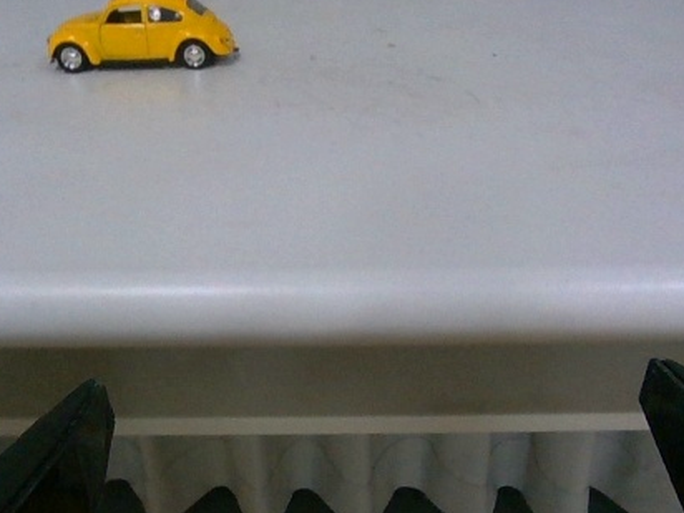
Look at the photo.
The spot at pixel x=291, y=95 closer than 300 mm to the lens?
no
The spot at pixel x=294, y=269 closer than 100 mm to the lens?
no
The spot at pixel x=271, y=47 closer than 210 mm to the lens?
no
The spot at pixel x=173, y=193 closer than 610 mm to the lens?
yes
The spot at pixel x=681, y=500 closer than 200 mm to the lens?
yes
